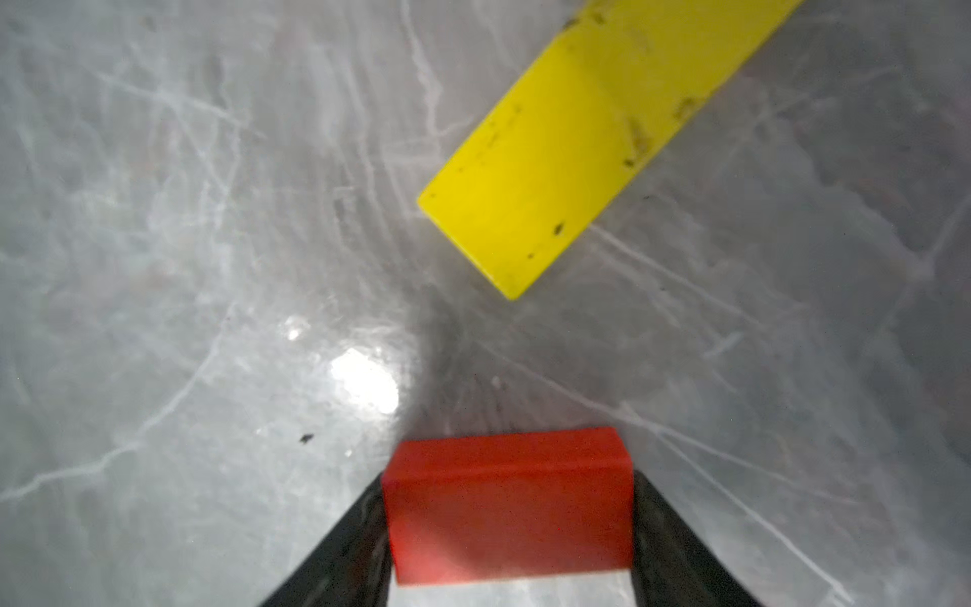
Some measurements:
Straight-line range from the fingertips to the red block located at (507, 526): 1.5 centimetres.
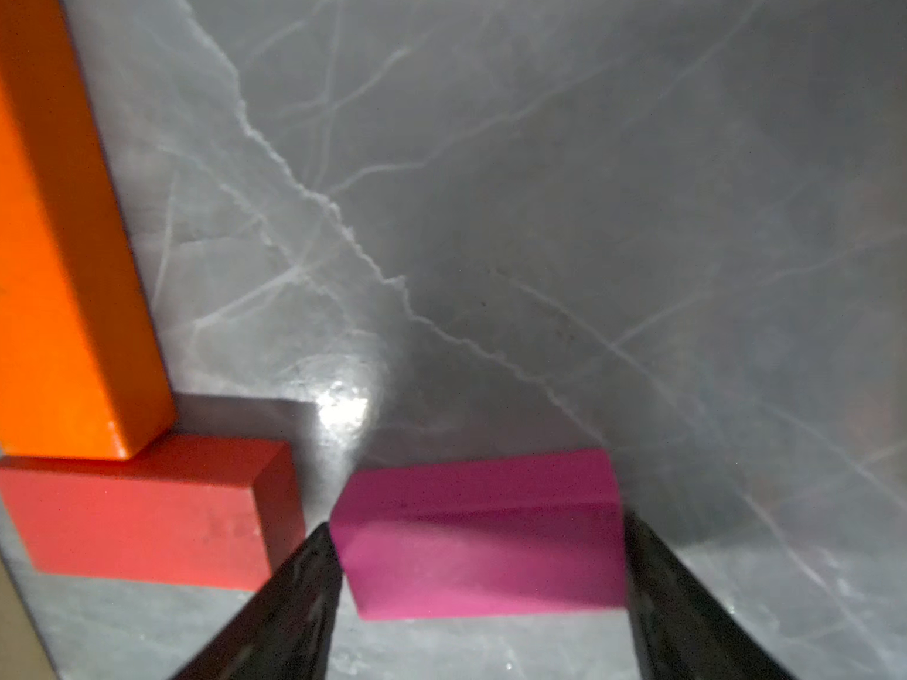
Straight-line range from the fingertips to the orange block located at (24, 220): 10.5 centimetres.
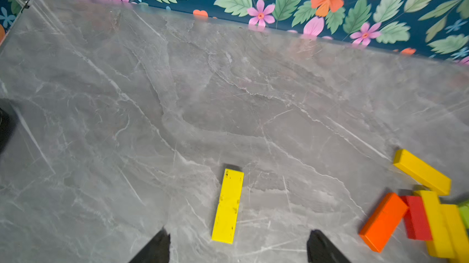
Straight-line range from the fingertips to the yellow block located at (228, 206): 16.6 centimetres.
